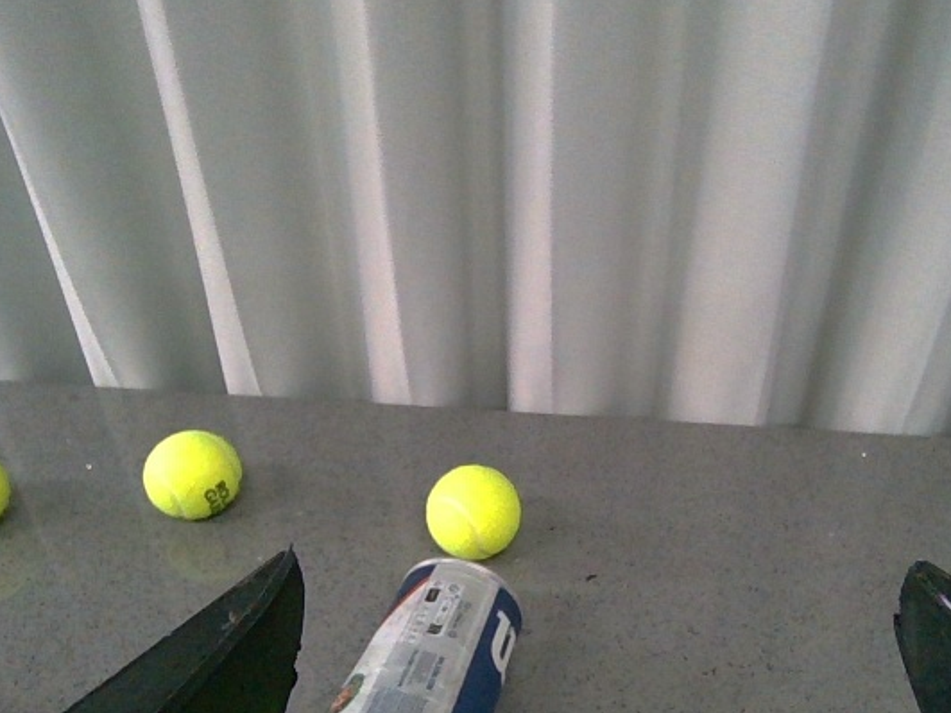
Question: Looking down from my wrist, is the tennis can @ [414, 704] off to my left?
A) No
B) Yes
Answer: B)

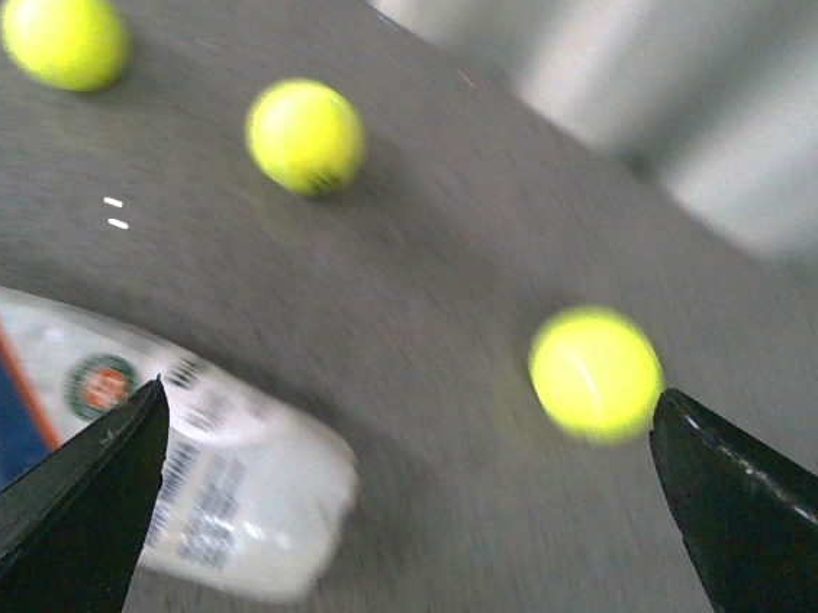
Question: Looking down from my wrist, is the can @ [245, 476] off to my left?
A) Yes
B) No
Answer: A)

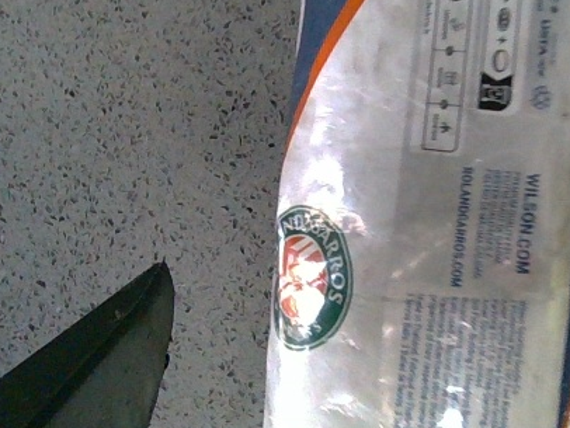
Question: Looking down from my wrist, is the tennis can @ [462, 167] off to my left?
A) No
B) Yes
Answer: A)

